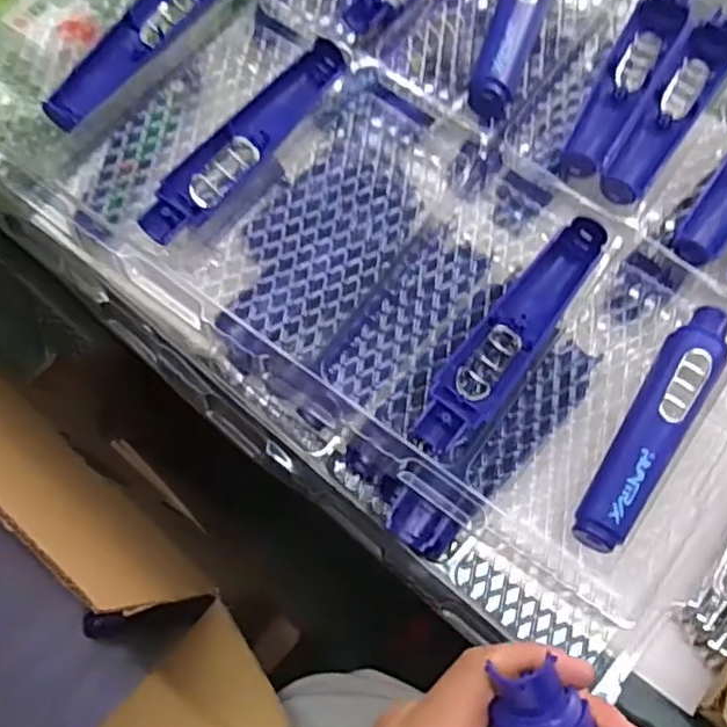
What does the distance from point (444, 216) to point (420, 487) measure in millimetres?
182

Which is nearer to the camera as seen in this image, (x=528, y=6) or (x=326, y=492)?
(x=326, y=492)

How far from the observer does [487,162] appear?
0.494 metres

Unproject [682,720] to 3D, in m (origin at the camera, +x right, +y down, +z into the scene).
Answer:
(0.186, 0.208, 0.397)

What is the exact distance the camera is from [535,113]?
19.95 inches

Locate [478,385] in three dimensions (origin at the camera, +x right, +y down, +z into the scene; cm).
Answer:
(7.2, 1.5, 44.2)

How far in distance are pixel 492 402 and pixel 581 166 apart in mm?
177

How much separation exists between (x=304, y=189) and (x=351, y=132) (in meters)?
0.054

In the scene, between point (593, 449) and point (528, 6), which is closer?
point (593, 449)

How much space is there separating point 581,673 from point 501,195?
32.1 cm

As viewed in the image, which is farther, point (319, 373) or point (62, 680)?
point (62, 680)

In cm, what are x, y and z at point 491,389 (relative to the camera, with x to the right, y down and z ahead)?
(7.9, 1.7, 43.6)

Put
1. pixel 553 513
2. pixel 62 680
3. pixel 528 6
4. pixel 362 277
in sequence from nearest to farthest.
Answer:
pixel 553 513, pixel 362 277, pixel 528 6, pixel 62 680

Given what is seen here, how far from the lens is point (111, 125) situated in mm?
479

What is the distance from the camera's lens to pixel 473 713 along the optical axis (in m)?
0.268

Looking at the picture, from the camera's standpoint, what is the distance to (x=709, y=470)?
44.6cm

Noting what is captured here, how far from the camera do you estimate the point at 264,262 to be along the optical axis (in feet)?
1.511

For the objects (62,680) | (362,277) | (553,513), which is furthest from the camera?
(62,680)

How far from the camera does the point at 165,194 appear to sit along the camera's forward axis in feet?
1.473

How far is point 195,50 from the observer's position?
0.507 metres

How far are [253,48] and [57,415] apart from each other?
0.484m

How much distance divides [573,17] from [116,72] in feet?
1.061

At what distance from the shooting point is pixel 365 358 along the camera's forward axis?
0.443 meters
